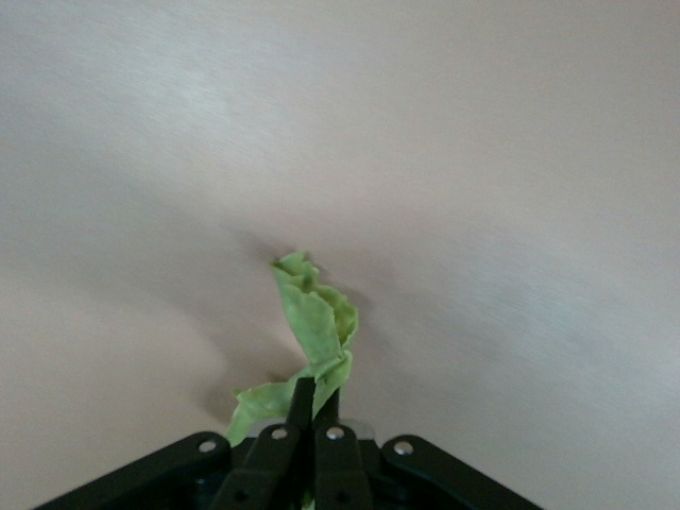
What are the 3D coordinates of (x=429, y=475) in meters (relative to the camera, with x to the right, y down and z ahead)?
(0.021, 0.053, 0.100)

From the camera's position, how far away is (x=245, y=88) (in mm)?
190

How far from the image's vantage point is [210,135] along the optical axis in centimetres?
19.4

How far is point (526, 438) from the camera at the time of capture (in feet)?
0.769

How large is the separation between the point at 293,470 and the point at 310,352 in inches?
2.97

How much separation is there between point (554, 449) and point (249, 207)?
0.219 m

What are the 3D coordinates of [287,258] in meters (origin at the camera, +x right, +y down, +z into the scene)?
(-0.028, 0.000, 0.203)

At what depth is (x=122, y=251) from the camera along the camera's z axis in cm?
20.1

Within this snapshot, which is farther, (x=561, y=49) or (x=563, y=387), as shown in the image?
(x=563, y=387)

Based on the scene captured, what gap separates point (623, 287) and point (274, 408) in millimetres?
192

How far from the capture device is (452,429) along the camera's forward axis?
231mm

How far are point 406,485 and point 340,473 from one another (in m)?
0.019

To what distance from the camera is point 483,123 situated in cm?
20.0

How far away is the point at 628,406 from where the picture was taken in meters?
0.234

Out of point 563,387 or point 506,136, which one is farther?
point 563,387

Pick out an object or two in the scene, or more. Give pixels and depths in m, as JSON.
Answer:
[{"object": "lettuce", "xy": [313, 319], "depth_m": 0.183}]

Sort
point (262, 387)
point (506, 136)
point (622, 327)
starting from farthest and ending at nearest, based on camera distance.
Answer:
point (622, 327)
point (506, 136)
point (262, 387)

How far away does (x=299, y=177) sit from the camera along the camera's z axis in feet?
0.655
